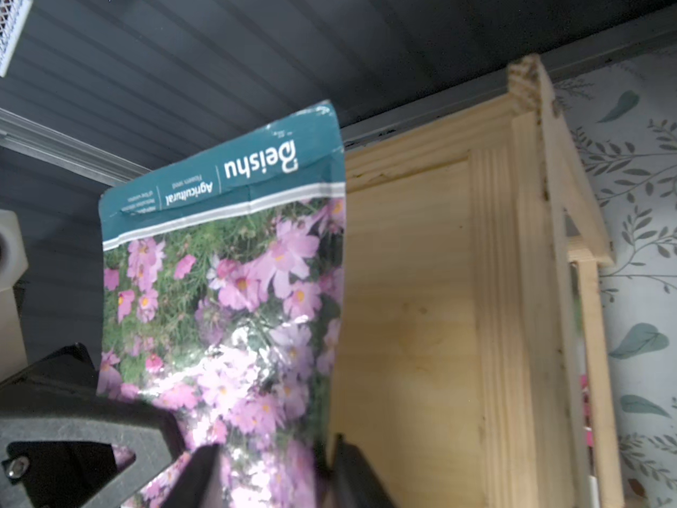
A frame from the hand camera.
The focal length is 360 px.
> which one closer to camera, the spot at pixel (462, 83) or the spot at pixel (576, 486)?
the spot at pixel (576, 486)
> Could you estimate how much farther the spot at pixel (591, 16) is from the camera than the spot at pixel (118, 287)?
227 millimetres
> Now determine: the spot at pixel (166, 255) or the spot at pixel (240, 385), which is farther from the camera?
the spot at pixel (166, 255)
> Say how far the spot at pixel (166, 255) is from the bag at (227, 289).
32 millimetres
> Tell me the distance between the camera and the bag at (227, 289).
113 millimetres
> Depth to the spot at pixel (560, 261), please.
118 millimetres
